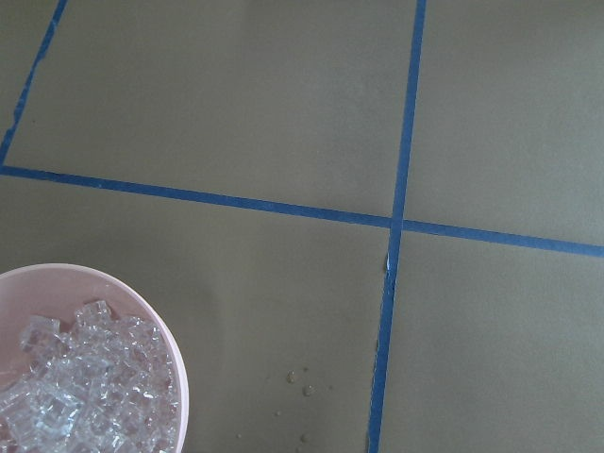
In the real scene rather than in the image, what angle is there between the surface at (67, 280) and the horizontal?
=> 72°
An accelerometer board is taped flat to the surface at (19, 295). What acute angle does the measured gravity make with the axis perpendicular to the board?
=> 76°
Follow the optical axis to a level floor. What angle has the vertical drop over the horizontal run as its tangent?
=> 73°
